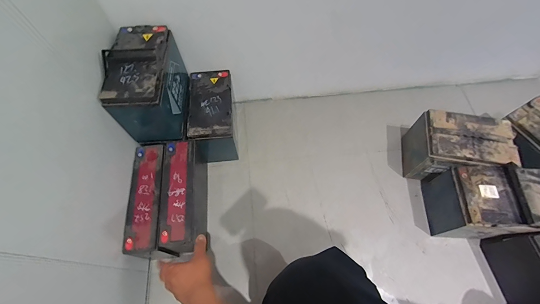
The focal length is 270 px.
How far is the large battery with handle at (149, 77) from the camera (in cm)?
66.6
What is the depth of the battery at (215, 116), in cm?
82.5
